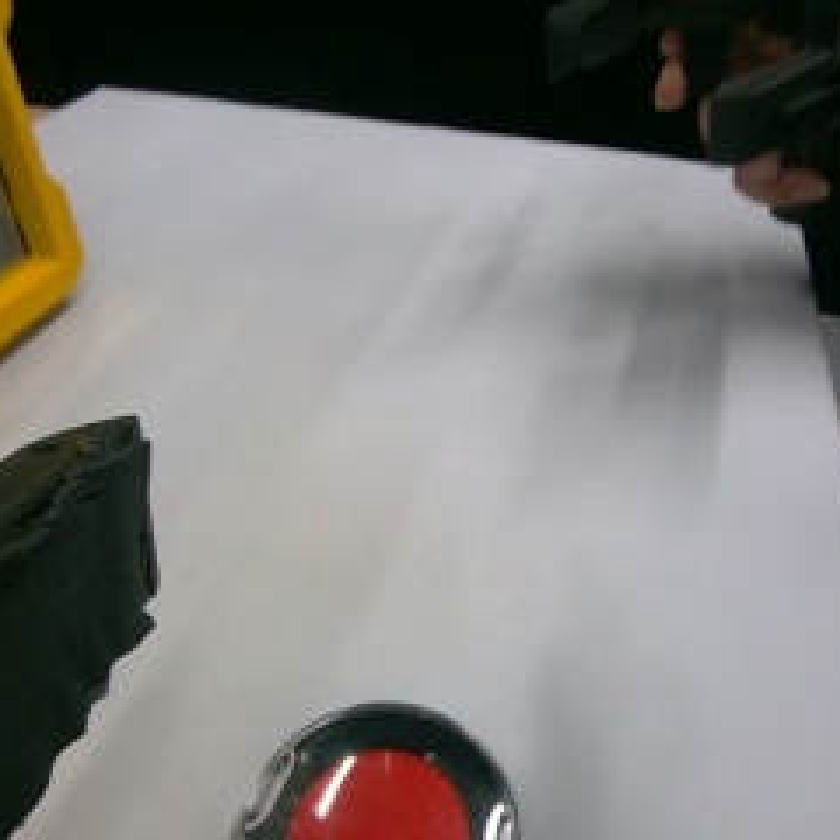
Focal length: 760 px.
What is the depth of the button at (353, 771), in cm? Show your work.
Actual span ≈ 5.5 cm
Endpoints: (264, 771), (498, 771)
Span in the image = 498 − 264 = 234 px
Distance from the camera = focal length × actual span / span in the image = 760 × 5.5 / 234 = 17.9 cm
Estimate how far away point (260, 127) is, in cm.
51.6
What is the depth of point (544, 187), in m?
0.455
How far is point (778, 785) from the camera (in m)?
0.187
